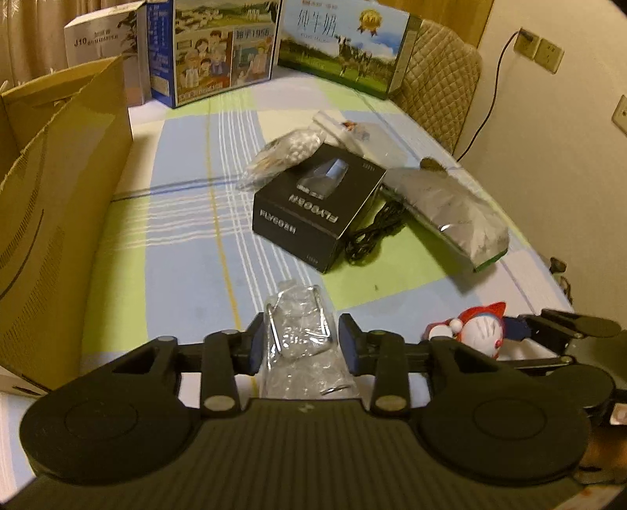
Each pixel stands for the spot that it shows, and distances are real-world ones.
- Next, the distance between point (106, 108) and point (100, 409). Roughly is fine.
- 30 cm.
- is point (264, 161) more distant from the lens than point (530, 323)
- Yes.
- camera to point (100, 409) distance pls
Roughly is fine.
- 5 cm.
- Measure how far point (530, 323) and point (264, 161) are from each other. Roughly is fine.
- 28 cm.
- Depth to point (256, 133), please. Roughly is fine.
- 38 cm.
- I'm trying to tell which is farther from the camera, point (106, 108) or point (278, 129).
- Point (278, 129).
